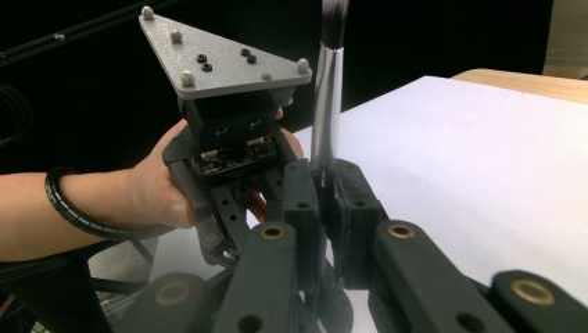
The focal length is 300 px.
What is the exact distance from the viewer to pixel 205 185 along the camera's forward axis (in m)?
0.16

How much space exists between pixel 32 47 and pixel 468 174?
1.26m

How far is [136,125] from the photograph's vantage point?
3.687 feet

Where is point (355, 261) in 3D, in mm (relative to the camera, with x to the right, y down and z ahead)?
(16, 25, 79)

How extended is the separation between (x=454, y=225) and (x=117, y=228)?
0.27 m

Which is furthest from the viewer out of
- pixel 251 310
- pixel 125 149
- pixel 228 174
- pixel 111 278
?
pixel 111 278

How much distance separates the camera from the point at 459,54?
125.1 cm

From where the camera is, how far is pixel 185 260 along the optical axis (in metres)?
0.33

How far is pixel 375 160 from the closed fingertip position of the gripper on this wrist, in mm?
272

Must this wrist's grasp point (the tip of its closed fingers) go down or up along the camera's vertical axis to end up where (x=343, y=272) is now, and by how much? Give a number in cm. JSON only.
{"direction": "down", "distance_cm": 2.2}

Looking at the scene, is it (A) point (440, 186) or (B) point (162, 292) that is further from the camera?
(A) point (440, 186)

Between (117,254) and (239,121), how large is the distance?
5.367 ft

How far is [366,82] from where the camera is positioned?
1254 millimetres

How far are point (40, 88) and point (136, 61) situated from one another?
0.31 meters

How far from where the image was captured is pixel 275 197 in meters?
0.17

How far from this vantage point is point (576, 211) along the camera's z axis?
0.22 m

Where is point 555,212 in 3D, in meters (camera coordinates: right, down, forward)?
(0.196, 0.035, 0.224)

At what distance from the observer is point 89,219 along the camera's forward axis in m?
0.23

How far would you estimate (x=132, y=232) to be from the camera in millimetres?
238

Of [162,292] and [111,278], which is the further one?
[111,278]

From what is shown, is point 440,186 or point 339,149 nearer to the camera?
point 440,186

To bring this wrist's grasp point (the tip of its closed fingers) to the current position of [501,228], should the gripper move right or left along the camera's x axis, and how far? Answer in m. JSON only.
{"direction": "right", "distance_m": 0.150}

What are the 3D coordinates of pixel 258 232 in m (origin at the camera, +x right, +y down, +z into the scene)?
(-0.008, 0.016, 0.072)

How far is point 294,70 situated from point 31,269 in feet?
1.25

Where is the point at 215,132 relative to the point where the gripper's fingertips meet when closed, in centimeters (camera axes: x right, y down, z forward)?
(-4.8, -2.3, 3.8)

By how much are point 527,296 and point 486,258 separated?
0.19 meters

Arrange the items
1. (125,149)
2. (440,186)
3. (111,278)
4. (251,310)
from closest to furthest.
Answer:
(251,310), (440,186), (125,149), (111,278)
